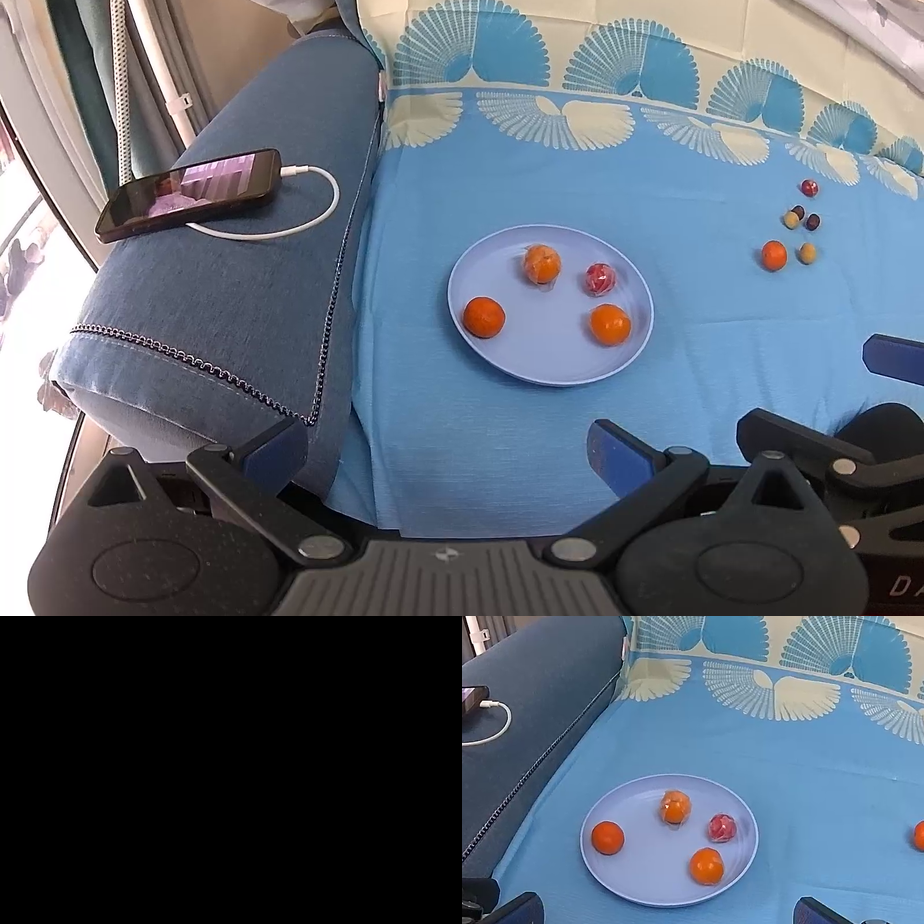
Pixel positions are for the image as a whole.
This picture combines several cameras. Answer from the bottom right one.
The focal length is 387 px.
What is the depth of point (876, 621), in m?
0.617
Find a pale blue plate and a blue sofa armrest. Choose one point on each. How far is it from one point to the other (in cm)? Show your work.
Pale blue plate: pixel (621, 880), depth ≈ 41.5 cm
Blue sofa armrest: pixel (477, 771), depth ≈ 40.6 cm
Offset in the image plane ≈ 20.8 cm
Depth offset = 41.5 - 40.6 = 0.9 cm
Total distance = sqrt(offset in the image plane^2 + depth offset^2) = sqrt(20.8^2 + 0.9^2) = 20.8 cm
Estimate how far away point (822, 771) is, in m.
0.542
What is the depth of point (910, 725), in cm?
61.6
